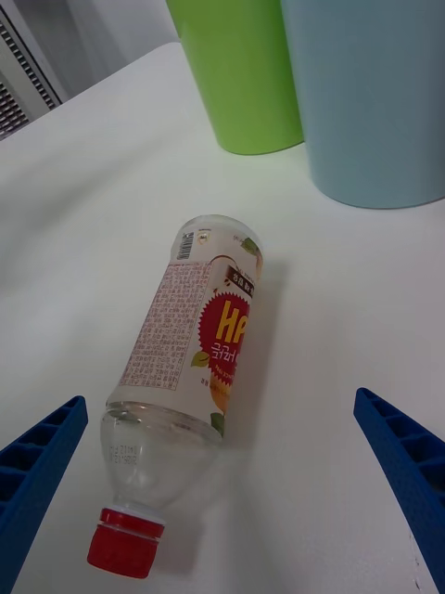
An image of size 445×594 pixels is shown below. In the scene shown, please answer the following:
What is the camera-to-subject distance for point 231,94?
363 mm

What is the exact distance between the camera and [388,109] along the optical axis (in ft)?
0.78

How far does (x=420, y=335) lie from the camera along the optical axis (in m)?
0.23

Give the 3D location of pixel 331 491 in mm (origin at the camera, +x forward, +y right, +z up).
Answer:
(191, 60, -101)

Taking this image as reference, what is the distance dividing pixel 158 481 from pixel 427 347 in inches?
6.79

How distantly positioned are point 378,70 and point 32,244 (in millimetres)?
408

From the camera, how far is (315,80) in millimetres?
253

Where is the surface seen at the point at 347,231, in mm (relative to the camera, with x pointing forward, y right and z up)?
(297, 105, 56)

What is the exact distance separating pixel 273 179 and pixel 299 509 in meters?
0.30

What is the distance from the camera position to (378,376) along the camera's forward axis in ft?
0.72

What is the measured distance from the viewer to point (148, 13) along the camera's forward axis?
0.87 meters

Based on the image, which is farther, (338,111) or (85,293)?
(85,293)

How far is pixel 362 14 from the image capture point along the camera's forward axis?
0.20m

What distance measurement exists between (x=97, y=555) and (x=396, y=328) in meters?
0.21

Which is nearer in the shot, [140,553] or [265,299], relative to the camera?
[140,553]

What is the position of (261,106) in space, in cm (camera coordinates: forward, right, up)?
(36.4, 4.4, 19.5)

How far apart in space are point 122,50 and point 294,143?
1.05 metres

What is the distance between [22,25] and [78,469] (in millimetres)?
2906

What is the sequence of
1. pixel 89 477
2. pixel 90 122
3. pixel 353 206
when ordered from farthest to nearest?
pixel 90 122, pixel 353 206, pixel 89 477

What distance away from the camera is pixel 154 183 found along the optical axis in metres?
0.45

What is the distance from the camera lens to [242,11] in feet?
0.99

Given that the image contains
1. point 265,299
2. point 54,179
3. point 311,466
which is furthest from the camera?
point 54,179

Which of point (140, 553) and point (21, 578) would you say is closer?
point (140, 553)
